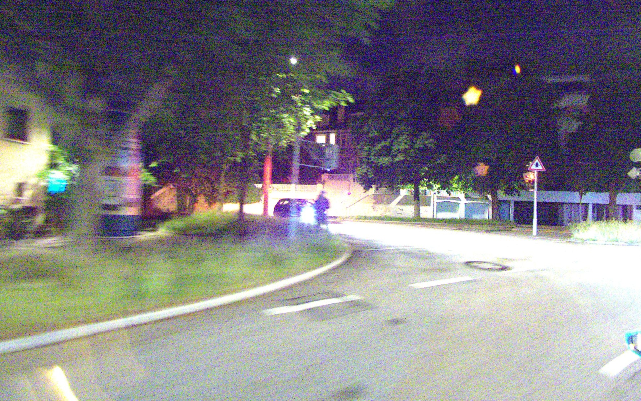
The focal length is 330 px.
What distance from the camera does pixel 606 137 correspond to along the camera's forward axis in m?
23.0

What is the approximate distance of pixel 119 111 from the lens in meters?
9.61

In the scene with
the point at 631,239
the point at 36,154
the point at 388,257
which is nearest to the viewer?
the point at 388,257

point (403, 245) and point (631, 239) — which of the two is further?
point (631, 239)

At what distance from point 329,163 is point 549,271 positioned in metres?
7.43

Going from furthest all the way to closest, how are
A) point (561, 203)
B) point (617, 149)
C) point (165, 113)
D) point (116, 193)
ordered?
point (561, 203), point (617, 149), point (116, 193), point (165, 113)

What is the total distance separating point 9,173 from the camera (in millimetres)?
12044

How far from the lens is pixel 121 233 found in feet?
31.8

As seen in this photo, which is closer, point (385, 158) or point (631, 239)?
point (631, 239)

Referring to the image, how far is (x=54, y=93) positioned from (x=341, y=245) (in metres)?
6.95

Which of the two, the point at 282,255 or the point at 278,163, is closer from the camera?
the point at 282,255

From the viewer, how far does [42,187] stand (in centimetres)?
1313

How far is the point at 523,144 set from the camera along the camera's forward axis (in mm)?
23592

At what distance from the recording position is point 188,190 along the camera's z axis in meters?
41.9

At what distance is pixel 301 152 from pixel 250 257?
4162cm

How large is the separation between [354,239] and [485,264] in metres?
4.97

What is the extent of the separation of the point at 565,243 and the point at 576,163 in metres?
14.8

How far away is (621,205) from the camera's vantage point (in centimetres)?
3458

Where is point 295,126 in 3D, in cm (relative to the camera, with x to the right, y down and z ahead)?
(-99, -262, 1182)

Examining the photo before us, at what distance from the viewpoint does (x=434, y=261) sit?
851cm

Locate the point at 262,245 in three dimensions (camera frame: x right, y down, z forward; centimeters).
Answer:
(-148, 101, 803)

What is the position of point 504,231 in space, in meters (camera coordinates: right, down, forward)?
(9.77, 1.46, 17.65)

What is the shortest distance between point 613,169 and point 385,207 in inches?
770
